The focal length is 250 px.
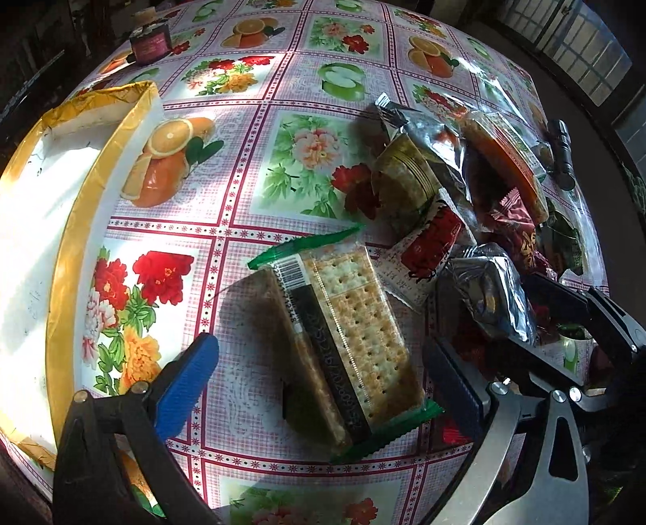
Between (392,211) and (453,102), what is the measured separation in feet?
0.688

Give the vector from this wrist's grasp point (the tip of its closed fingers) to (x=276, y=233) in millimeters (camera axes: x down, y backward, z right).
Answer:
(-52, -1, -23)

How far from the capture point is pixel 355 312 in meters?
0.106

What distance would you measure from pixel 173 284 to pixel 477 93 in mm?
389

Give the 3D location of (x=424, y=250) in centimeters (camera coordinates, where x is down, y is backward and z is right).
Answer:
(-0.8, -12.2, 5.5)

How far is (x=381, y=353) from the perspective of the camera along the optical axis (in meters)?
0.102

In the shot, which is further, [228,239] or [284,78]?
[284,78]

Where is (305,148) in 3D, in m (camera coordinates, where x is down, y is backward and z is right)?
(-0.079, -0.154, -0.010)

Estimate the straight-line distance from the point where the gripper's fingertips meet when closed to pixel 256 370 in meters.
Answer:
0.040

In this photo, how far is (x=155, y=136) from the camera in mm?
146

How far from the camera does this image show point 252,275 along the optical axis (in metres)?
0.122

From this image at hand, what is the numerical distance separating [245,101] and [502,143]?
0.698ft

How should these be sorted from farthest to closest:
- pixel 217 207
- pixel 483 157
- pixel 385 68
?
pixel 385 68
pixel 483 157
pixel 217 207

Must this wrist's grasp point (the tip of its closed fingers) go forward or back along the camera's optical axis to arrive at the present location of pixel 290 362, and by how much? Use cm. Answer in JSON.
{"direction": "back", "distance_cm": 1.9}

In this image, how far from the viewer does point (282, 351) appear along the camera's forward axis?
0.370 feet

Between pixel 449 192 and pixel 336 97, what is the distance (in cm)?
12.4

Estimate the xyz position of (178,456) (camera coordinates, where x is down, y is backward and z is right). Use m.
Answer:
(0.099, -0.085, -0.074)

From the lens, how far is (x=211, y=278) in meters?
0.120

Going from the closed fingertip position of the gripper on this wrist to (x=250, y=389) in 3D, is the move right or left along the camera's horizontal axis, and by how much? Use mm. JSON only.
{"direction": "left", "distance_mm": 33}

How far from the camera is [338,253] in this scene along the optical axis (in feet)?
0.371

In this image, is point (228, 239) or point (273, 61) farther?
point (273, 61)

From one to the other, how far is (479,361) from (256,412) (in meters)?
0.122

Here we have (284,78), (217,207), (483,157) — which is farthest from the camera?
(284,78)

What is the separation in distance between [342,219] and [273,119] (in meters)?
0.097

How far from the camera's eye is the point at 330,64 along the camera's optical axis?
7.84 inches

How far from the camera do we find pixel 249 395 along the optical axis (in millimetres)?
104

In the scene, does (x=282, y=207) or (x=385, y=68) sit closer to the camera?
(x=282, y=207)
